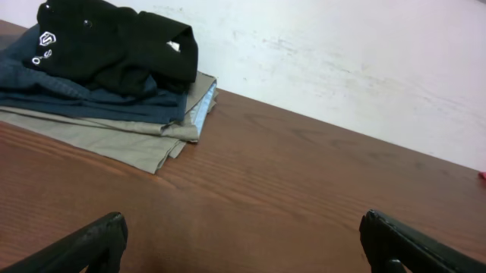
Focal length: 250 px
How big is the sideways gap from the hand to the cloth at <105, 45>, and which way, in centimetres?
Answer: Left: 20.3 centimeters
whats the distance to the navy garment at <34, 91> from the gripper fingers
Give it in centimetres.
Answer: 35.8 centimeters
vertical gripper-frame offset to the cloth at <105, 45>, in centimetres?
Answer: Up: 3.6 centimeters
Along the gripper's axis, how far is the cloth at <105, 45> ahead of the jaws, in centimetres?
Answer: 30.4 centimeters
